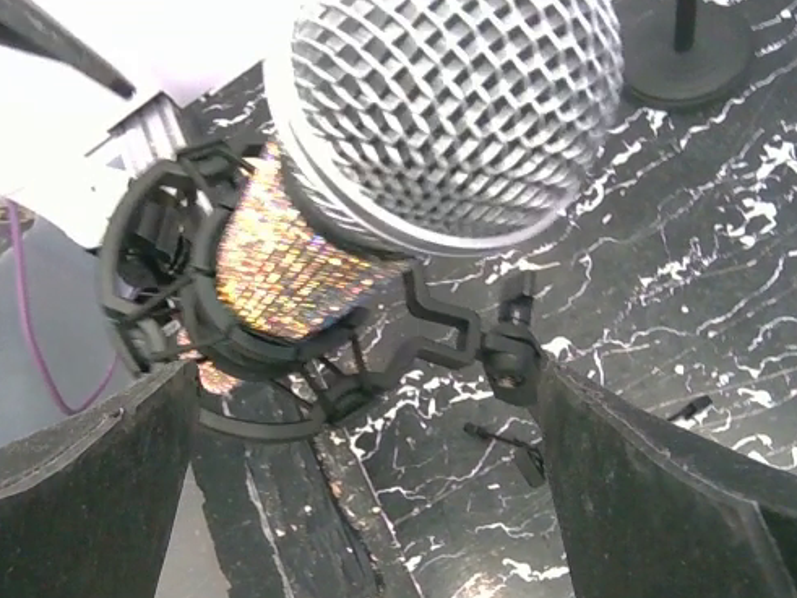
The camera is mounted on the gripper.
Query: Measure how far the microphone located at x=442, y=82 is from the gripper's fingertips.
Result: 8.2 cm.
